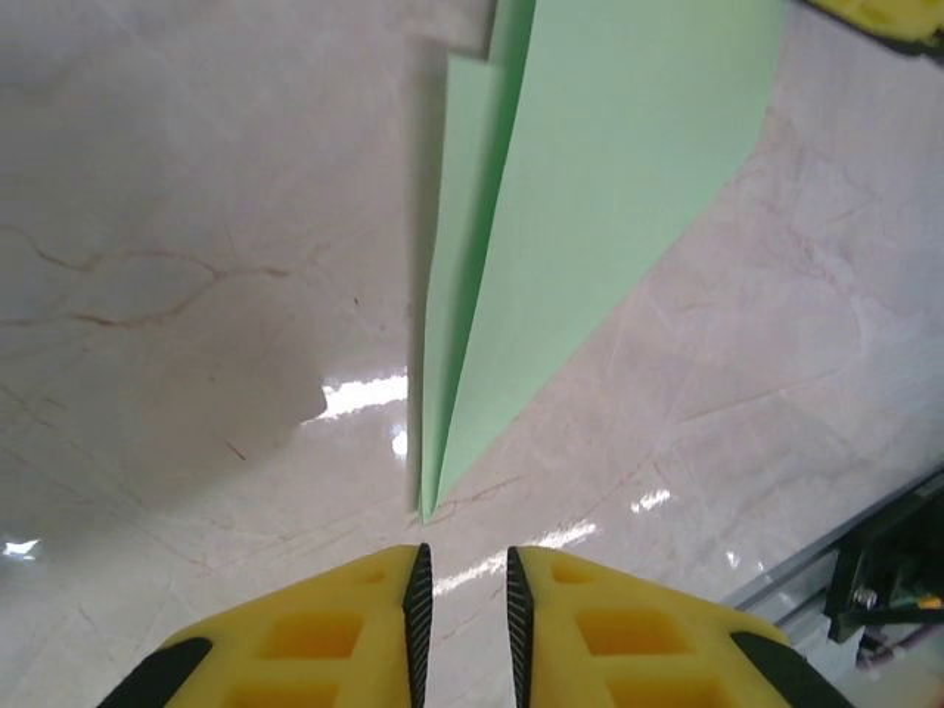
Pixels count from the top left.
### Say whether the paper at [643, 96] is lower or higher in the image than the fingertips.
higher

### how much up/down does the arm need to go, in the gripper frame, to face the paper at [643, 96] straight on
2.7 inches up

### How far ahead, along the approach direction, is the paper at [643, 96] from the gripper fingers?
roughly 3.3 inches

